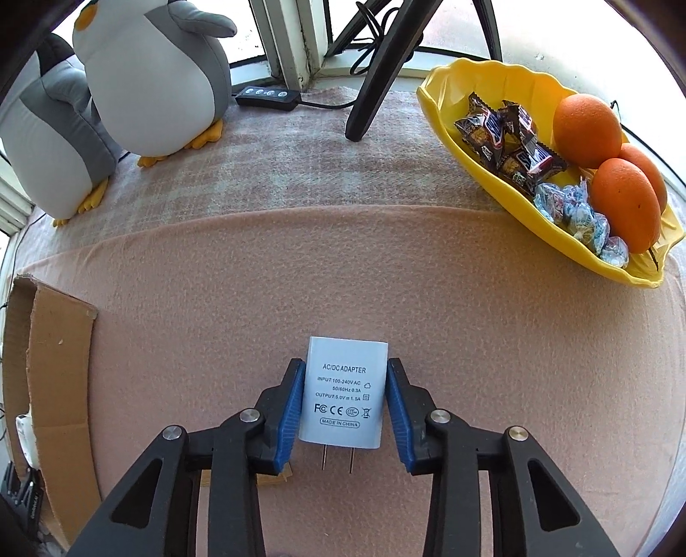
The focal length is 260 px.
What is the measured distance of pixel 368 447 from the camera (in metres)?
0.097

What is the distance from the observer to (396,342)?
0.426ft

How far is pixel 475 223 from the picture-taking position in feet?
0.473

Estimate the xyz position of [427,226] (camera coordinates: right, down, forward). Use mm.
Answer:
(48, -42, 145)

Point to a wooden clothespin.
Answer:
(275, 476)

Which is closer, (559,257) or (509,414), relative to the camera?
(509,414)

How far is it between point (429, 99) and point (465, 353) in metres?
0.128

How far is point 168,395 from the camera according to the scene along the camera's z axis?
0.423 feet

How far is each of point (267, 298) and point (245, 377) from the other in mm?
44

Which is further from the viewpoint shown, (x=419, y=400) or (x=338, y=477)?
(x=338, y=477)

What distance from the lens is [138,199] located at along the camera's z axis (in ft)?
0.582

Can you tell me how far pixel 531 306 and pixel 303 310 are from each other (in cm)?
13.2

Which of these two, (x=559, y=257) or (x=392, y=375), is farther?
(x=559, y=257)

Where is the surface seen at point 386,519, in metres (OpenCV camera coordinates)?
(0.023, 0.119, 0.104)

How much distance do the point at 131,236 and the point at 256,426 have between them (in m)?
0.197

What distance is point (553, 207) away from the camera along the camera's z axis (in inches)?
4.76

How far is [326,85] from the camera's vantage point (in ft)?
0.636

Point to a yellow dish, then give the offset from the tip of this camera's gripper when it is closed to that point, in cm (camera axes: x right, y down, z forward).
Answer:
[444, 107], offset (6.3, -15.9, 0.0)

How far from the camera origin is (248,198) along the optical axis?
0.533 ft

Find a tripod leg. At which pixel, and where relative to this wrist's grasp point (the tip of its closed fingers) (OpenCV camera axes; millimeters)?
(377, 77), offset (21, -179, -3)
